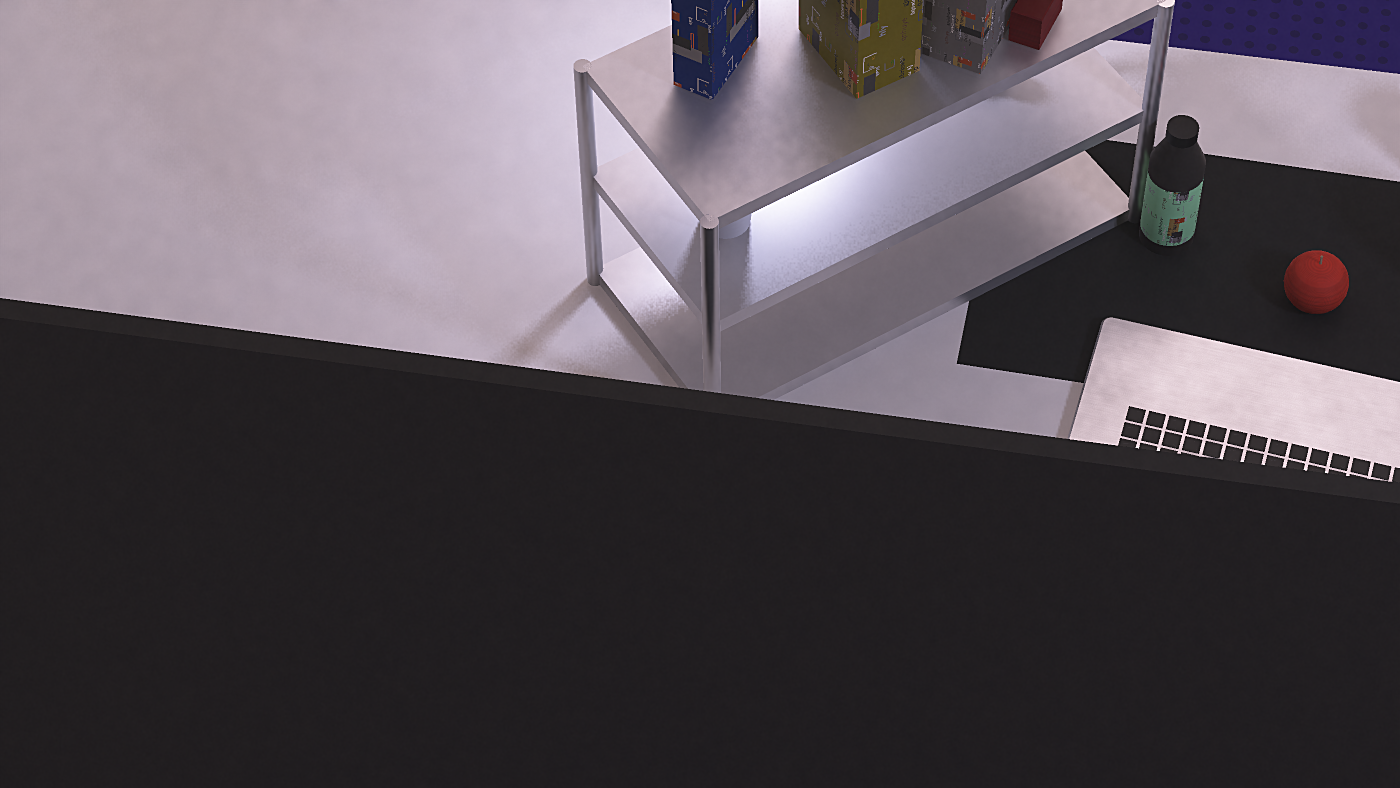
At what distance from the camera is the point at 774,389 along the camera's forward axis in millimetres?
3046

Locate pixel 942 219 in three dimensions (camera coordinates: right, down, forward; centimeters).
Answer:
(22.2, -16.0, 299.9)

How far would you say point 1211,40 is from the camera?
4540mm

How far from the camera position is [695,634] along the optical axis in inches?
113.28

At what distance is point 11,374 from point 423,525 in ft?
1.213

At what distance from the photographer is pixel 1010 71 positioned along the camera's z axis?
9.505ft

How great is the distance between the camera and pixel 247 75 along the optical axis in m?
3.315

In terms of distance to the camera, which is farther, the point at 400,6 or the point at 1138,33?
the point at 1138,33

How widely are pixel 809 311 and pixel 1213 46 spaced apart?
1.607m

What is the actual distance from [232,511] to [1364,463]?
40.28 inches

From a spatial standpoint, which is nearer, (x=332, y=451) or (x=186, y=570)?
(x=332, y=451)

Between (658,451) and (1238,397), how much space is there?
2.134 feet

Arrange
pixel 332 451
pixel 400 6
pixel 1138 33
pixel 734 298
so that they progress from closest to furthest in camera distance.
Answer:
pixel 332 451 < pixel 734 298 < pixel 400 6 < pixel 1138 33

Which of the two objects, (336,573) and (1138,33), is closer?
(336,573)

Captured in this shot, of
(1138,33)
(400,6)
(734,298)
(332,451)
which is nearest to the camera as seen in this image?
(332,451)

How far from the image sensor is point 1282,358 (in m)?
3.065

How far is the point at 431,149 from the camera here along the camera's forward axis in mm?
3251

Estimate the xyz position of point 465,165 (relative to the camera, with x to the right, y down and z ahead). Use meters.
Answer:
(-0.232, -0.226, 3.238)

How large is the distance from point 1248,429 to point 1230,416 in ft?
0.070

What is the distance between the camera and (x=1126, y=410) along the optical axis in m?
3.030

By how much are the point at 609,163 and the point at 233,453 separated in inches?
18.83

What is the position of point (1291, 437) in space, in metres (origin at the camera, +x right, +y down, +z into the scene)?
(0.543, 0.040, 3.009)

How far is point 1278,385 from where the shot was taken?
9.992 feet
